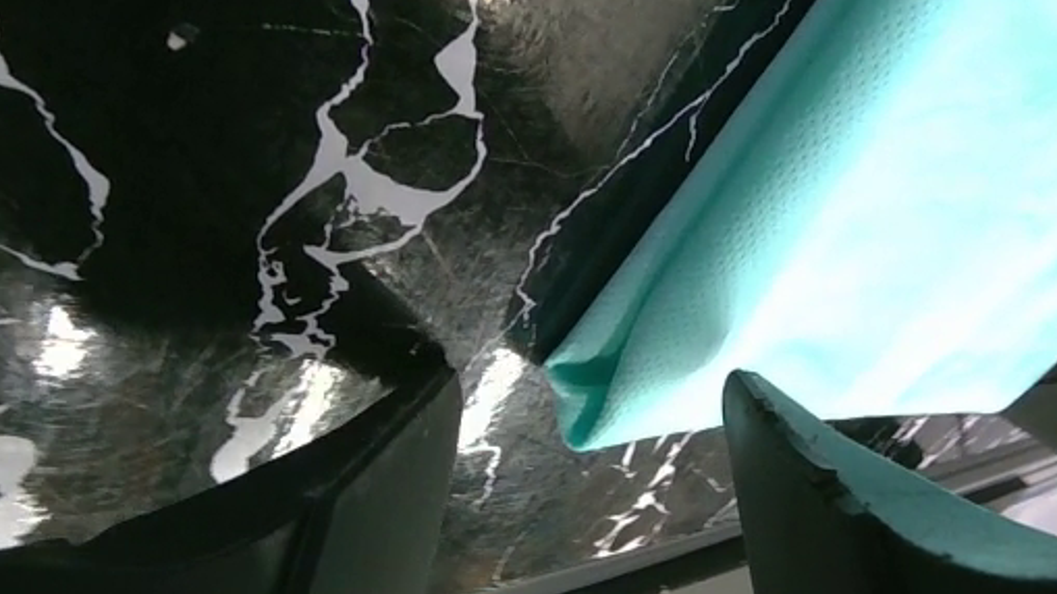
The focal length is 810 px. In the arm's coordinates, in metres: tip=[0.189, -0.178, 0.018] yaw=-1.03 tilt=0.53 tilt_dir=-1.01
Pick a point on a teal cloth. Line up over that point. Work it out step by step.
Teal cloth: at (1001, 115)
Spot straight below the gripper: (551, 338)
Error right in the picture ≈ 0.099 m
Error up in the picture ≈ 0.025 m
Picture right, in the arm's axes = (cos(yaw), sin(yaw)) = (cos(-1.03), sin(-1.03)) = (0.515, -0.857)
Picture up, in the arm's axes = (-sin(yaw), cos(yaw)) = (0.857, 0.515)
Move = error right * picture right + error up * picture up = 0.099 * (0.515, -0.857) + 0.025 * (0.857, 0.515) = (0.072, -0.072) m
Target = tip + move = (0.189, -0.178) + (0.072, -0.072) = (0.261, -0.250) m
Distance to move = sqrt(0.072^2 + (-0.072)^2) = 0.102 m
Already lined up (within 0.02 m)? 0.102 >= 0.02, so no
